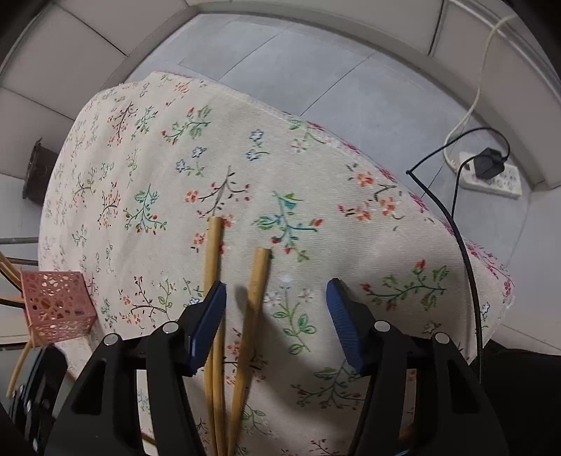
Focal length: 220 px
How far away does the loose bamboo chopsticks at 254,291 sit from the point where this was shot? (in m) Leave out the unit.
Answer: 0.128
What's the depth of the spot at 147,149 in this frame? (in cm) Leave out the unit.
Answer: 17.0
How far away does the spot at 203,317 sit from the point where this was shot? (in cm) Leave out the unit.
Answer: 8.3
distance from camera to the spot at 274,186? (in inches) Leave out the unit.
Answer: 5.2
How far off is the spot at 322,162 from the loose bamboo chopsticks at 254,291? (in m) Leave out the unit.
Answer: 0.089
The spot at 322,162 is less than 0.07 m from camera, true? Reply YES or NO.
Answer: NO
